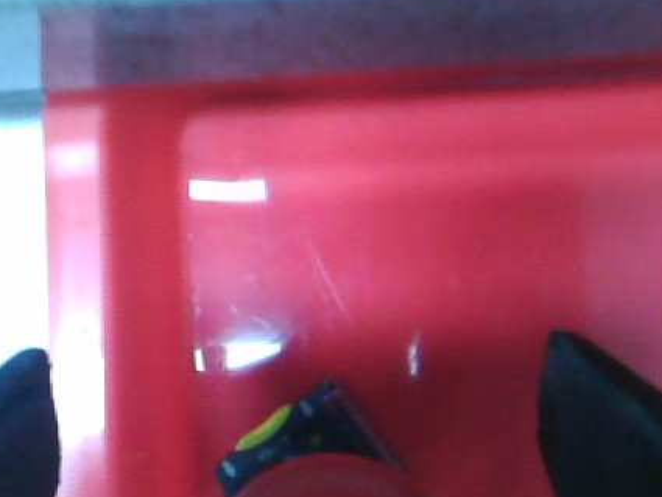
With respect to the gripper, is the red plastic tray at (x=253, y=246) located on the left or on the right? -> Aligning the TCP with the red plastic tray at (x=253, y=246) requires a shift to the left.
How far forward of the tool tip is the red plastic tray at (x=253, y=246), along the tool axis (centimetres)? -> Counting only the direction the gripper points, the red plastic tray at (x=253, y=246) is ahead of the jaw tips by 6.8 cm.
